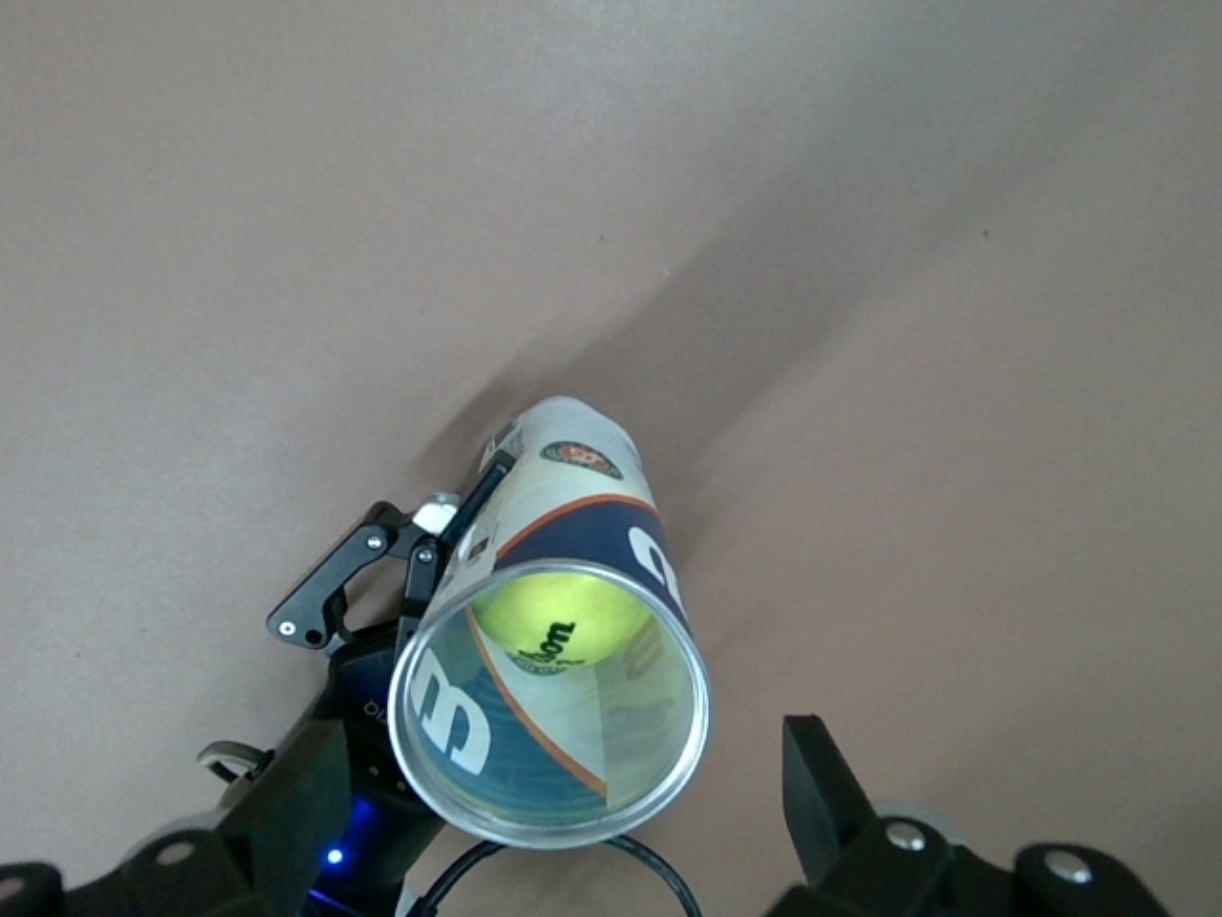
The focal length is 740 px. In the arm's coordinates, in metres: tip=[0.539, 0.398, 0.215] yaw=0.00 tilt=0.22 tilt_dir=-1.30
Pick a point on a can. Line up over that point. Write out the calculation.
Can: at (573, 554)
Spot straight below the gripper: (565, 600)
Gap right in the image ≈ 0.003 m
Gap up in the image ≈ 0.029 m
Image right, in the arm's axes = (cos(yaw), sin(yaw)) = (cos(0.00), sin(0.00)) = (1.000, 0.000)
Image up, in the arm's axes = (-sin(yaw), cos(yaw)) = (0.000, 1.000)
Move = gap right × image right + gap up × image up = 0.003 × (1.000, 0.000) + 0.029 × (0.000, 1.000) = (0.003, 0.029) m
Goal = tip + move = (0.539, 0.398) + (0.003, 0.029) = (0.542, 0.427) m
Distance to move = √(0.003² + 0.029²) = 0.029 m
Lined up before moving (within 0.02 m)? 0.029 ≥ 0.02, so no
